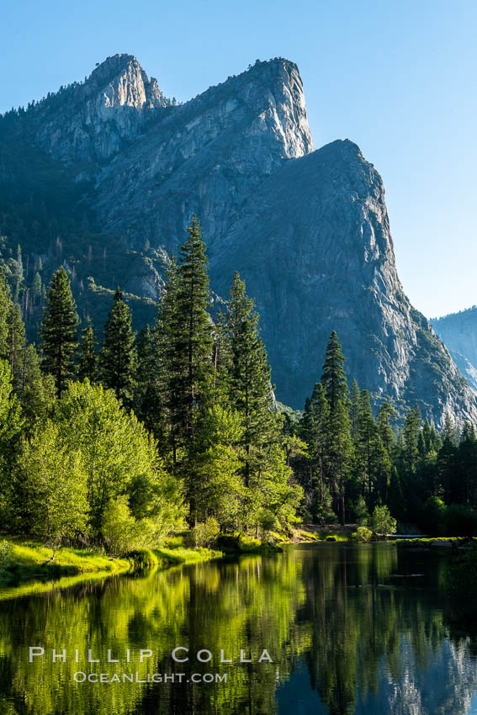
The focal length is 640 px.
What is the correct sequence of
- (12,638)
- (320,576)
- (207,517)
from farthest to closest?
1. (207,517)
2. (320,576)
3. (12,638)

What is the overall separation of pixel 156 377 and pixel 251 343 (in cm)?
1510

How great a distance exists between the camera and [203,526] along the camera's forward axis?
52.8m

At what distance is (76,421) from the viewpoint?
43906 mm

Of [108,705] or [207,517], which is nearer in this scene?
[108,705]

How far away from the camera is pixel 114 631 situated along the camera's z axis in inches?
749

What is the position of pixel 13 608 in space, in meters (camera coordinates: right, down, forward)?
(-8.09, 9.04, 23.19)

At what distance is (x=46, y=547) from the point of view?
37.6 meters

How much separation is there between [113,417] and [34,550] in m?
12.7

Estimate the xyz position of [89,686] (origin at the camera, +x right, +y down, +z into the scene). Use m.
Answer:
(-3.19, 7.05, 13.78)

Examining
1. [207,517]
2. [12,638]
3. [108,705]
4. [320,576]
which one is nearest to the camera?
[108,705]

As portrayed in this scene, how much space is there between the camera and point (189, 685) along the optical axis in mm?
13914

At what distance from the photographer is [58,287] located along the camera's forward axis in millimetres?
71250

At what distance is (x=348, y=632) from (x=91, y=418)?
1138 inches

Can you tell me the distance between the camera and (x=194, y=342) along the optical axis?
59812mm

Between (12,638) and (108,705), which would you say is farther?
(12,638)

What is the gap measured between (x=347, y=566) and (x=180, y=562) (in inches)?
464

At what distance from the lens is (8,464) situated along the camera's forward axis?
3950 centimetres

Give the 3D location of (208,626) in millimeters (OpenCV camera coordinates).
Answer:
(-952, 8450, 20250)

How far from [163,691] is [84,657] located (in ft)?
11.4

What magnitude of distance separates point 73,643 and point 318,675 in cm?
675

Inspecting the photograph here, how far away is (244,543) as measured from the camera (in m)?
59.2

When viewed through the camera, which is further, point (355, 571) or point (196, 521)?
point (196, 521)
